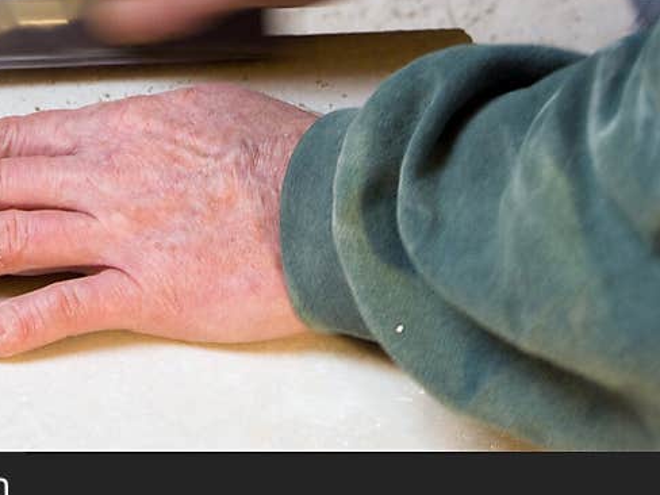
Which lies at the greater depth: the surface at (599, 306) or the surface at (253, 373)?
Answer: The surface at (253, 373).
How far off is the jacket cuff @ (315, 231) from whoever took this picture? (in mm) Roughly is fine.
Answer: Approx. 925 mm.
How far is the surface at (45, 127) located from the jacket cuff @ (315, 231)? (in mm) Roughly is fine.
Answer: Approx. 147 mm.
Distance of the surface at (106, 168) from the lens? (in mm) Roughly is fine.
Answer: Approx. 975 mm.
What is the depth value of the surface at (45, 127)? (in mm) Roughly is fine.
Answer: Approx. 999 mm.
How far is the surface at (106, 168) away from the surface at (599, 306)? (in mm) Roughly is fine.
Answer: Approx. 258 mm.
